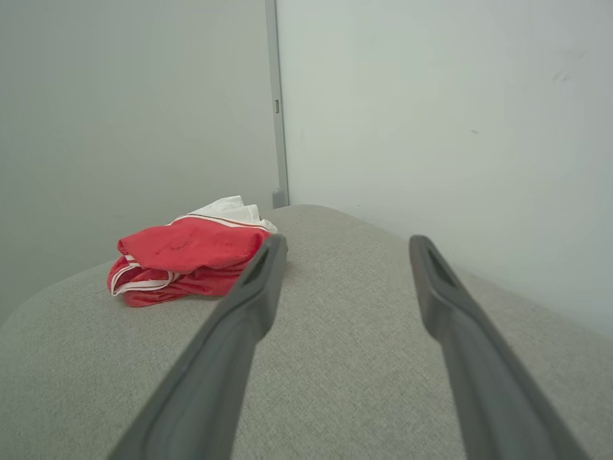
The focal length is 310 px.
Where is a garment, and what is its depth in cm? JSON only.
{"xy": [184, 253], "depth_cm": 33.2}
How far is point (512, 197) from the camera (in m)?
0.50
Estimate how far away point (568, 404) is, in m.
0.25
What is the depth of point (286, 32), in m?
0.84
